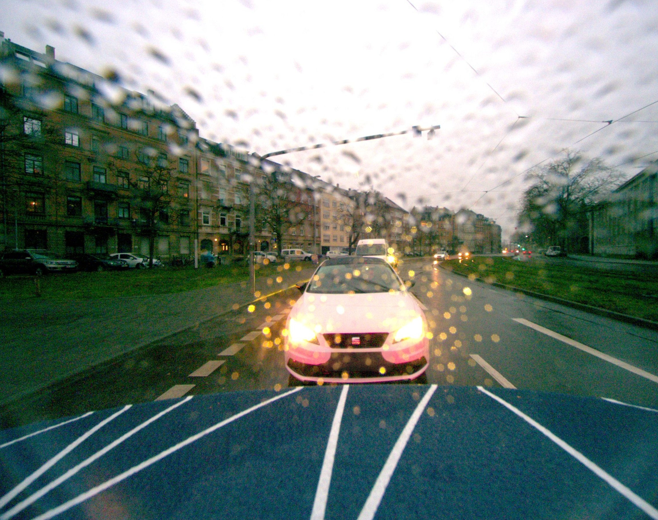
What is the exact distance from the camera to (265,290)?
1175 cm

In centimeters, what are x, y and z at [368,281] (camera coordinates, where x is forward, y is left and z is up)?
(475, -75, -39)

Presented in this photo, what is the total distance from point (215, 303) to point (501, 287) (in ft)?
34.1

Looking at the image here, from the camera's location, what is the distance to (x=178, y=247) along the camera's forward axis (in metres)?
35.7

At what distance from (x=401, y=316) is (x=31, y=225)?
36290mm

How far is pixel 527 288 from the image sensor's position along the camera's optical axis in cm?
939

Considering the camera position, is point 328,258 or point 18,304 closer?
point 18,304

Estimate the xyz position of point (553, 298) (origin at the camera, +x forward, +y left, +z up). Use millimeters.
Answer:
(7212, -6651, -1135)

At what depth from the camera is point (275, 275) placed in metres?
18.2

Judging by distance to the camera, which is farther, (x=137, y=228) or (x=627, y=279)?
(x=137, y=228)

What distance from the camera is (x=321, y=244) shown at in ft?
193

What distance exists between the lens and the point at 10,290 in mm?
11994

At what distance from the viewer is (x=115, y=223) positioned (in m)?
30.6

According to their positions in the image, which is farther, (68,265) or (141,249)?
(141,249)

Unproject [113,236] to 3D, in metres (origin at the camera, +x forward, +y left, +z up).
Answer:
(30.50, 23.53, 2.66)

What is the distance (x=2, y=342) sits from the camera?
5383mm

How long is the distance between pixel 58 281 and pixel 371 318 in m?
18.8

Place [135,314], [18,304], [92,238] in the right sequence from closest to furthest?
1. [135,314]
2. [18,304]
3. [92,238]

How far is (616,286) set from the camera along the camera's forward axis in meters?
9.26

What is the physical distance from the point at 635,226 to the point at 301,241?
56.8 meters

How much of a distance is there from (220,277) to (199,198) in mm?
25163

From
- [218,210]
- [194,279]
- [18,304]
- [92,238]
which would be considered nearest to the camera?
[18,304]

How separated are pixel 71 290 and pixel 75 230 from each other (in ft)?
74.4
